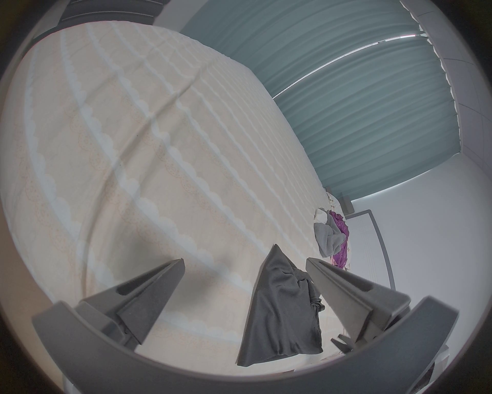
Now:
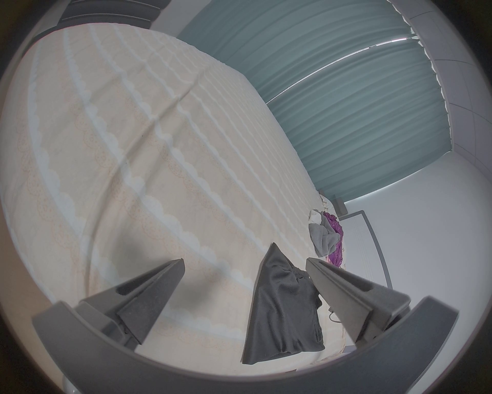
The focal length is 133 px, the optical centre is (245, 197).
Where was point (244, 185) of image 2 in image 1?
[247, 184]
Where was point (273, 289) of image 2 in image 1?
[272, 294]
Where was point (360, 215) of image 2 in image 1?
[367, 215]
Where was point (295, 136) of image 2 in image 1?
[302, 131]
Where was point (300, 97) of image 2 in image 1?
[308, 92]
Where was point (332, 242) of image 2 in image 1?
[337, 242]
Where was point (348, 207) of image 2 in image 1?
[354, 206]
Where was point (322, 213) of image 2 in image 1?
[328, 212]
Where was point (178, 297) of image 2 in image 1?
[173, 301]
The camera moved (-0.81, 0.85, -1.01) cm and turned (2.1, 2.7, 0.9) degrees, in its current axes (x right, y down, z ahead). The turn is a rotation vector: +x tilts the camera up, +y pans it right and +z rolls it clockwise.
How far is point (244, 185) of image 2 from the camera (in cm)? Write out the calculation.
Same point in image 1: (247, 184)
Lens distortion: small
Corrected for the turn = (247, 184) rotated by (-2.1, -2.7, -0.9) degrees = (241, 189)
Shift in y = 189 − 185 = 4 px, too small to triangulate
Estimated depth ≈ 27.7 cm
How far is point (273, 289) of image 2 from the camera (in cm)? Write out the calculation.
Same point in image 1: (272, 294)
Lens distortion: too large to triangulate
Estimated depth ≈ 18.8 cm
